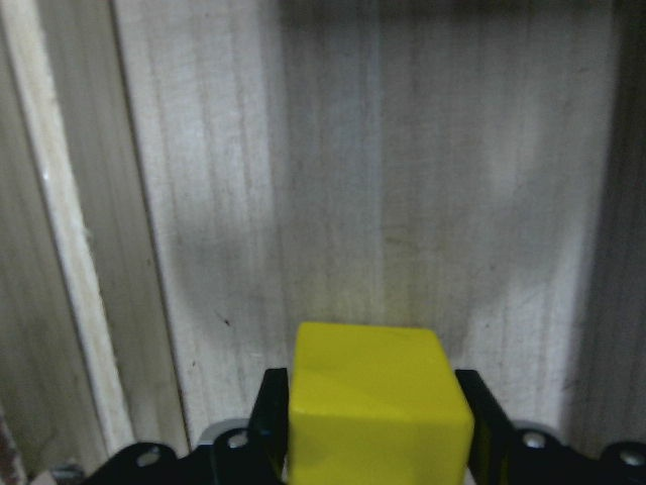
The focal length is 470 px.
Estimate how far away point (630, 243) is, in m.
0.163
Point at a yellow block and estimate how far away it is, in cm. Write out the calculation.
Pixel: (380, 414)
Edge pixels: (290, 403), (467, 407)
Size in pixels = sqrt((467 - 290)^2 + (407 - 403)^2) = 177 px
True size ≈ 4.8 cm
Depth = focal length * true size / size in pixels = 470 * 4.8 / 177 = 12.7 cm
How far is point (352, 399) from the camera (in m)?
0.128
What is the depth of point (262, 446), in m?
0.111
